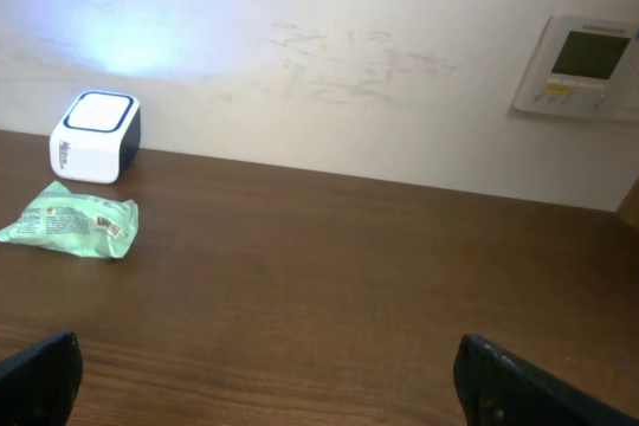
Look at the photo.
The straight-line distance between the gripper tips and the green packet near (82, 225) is 0.31 metres.
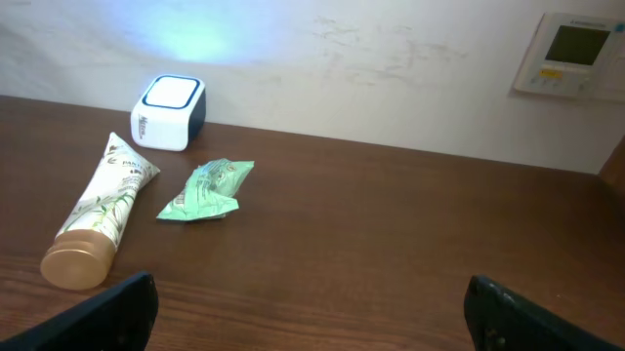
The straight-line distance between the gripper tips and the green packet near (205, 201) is 0.28 metres.
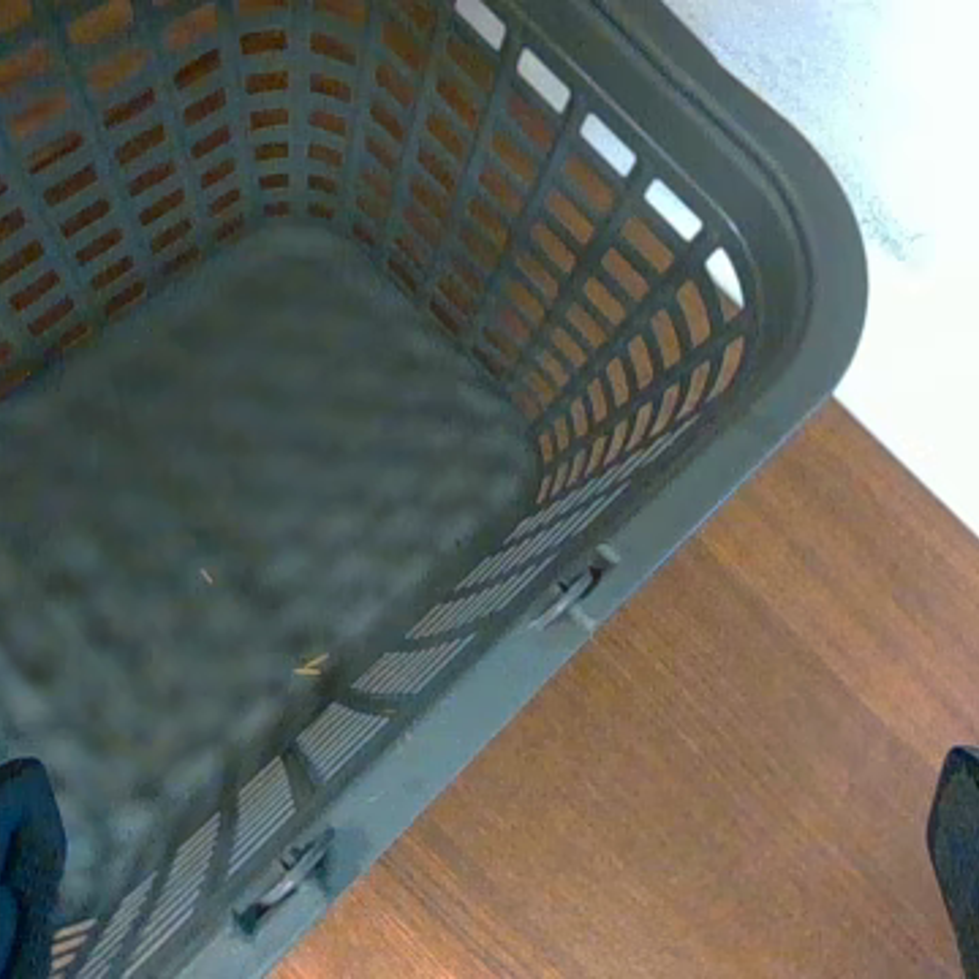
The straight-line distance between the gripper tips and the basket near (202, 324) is 0.45 metres.
